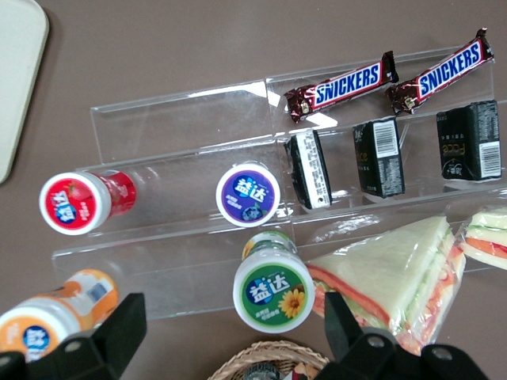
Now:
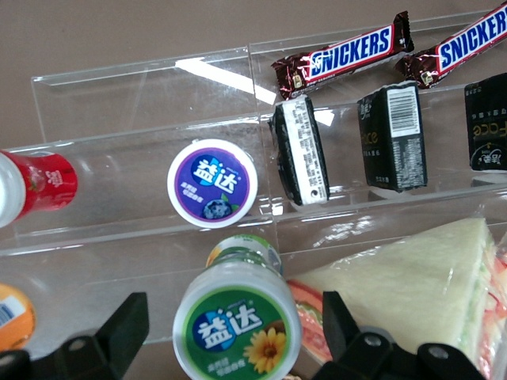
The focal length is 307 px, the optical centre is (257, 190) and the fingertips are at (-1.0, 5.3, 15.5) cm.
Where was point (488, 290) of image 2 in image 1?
[441, 267]
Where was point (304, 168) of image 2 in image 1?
[313, 181]
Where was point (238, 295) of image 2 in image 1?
[274, 269]
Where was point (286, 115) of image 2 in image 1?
[299, 143]
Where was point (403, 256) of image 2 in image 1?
[384, 244]
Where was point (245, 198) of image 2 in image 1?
[271, 205]
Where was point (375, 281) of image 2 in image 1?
[363, 260]
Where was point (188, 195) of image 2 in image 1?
[231, 204]
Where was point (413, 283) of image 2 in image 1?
[389, 260]
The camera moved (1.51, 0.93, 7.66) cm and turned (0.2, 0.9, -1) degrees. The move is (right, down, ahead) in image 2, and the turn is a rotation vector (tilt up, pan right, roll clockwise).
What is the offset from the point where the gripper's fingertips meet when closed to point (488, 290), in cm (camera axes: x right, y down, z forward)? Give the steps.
Same point in image 1: (441, 267)
Lens distortion: small
With the camera's turn undone = (441, 267) rotated by (-0.2, -0.9, 1) degrees = (433, 271)
Shift in x = 433 - 488 = -55 px
Pixels from centre = 433 - 257 = 176 px
Depth = (focal length * move right - pixels from centre * move ahead) / shift = (307 * 1.51 - 176 * 7.66) / (-55) = (463.57 - 1348.16) / (-55) = -884.59 / (-55) = 16.1 cm
Right of the camera ~ 12.3 cm
Down from the camera ~ 5.4 cm
From the fingertips = (right, down, depth) - fingertips = (12.3, 5.4, 16.1) - (-1.0, 5.3, 15.5) = (13.3, 0.1, 0.6) cm
Is that point where the fingertips would close? no
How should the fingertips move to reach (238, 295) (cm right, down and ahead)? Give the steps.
Same point in image 1: (274, 269)
Lens distortion: small
With the camera's turn undone = (274, 269) rotated by (-0.2, -0.9, 1) degrees = (268, 270)
Shift in x = 268 - 238 = 30 px
Pixels from centre = 268 - 257 = 11 px
Depth = (focal length * move right - pixels from centre * move ahead) / shift = (307 * 1.51 - 11 * 7.66) / 30 = (463.57 - 84.26) / 30 = 379.31 / 30 = 12.6 cm
Right of the camera = (x - centre x) * depth / focal length = (238 - 257) * 12.6 / 307 = -0.8 cm
Down from the camera = (y - centre y) * depth / focal length = (295 - 190) * 12.6 / 307 = 4.3 cm
From the fingertips = (right, down, depth) - fingertips = (-0.8, 4.3, 12.6) - (-1.0, 5.3, 15.5) = (0.2, -1.0, -2.9) cm
Is that point where the fingertips would close? maybe
